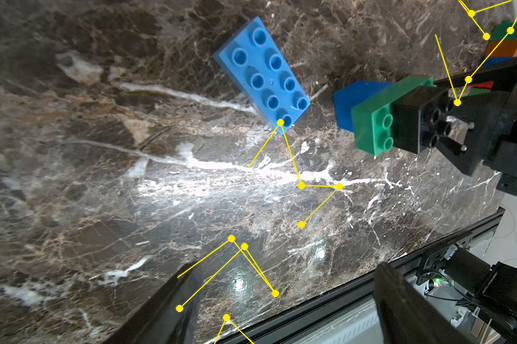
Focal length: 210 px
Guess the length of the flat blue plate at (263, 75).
Approximately 2.5 inches.
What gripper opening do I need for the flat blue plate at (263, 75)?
Approximately 1.3 inches.
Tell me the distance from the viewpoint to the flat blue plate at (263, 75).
Approximately 5.3 inches.
